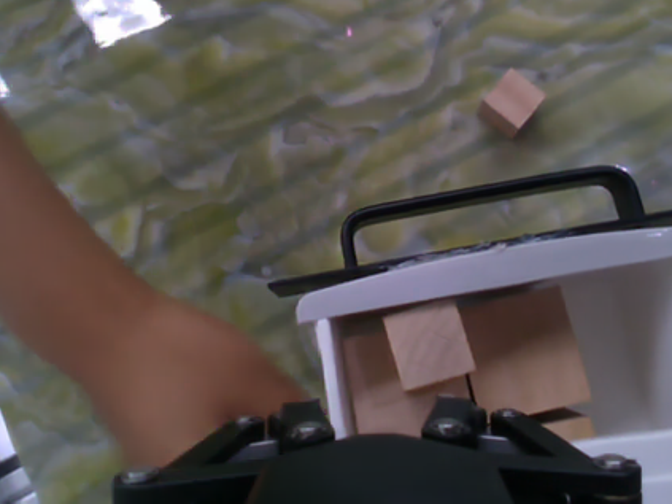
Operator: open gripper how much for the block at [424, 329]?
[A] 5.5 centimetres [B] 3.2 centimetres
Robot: B
